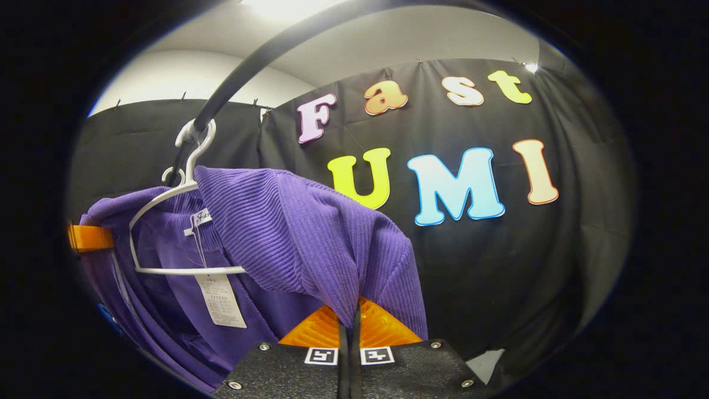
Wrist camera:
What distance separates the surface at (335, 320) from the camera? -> roughly 9.4 cm
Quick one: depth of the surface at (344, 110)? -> roughly 94.6 cm
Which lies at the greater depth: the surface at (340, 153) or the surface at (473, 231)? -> the surface at (340, 153)
